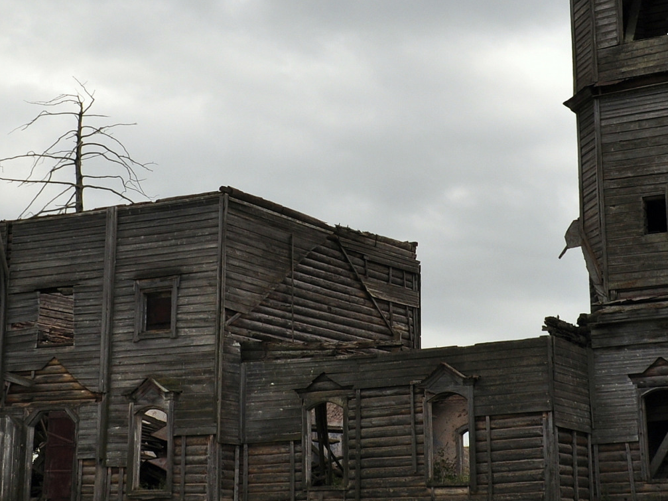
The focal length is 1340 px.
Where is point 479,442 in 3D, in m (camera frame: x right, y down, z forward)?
(3.02, 3.97, 28.04)

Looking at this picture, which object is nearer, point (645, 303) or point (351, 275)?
point (645, 303)

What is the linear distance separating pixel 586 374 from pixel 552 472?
2644 mm

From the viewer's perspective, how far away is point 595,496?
92.6 feet

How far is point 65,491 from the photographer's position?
33.0 meters

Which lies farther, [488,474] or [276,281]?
[276,281]

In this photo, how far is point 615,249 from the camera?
2964 cm

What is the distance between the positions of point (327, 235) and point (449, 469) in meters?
7.92

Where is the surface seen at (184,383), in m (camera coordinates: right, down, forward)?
(-3.44, 3.04, 31.00)

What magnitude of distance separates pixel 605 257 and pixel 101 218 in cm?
1236

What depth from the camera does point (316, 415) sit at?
104 feet

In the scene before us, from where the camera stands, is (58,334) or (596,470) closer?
(596,470)

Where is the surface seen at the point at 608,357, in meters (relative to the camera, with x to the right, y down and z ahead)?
(5.89, 2.28, 28.80)

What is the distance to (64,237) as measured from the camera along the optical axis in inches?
1329

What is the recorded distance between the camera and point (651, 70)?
3021 cm

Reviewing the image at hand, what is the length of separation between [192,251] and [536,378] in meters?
8.97

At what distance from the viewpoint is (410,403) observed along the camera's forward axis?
28958 mm

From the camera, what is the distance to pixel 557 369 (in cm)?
2756

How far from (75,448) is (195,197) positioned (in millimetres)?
6662

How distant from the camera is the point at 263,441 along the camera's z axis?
30660 millimetres

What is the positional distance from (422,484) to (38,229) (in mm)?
12258
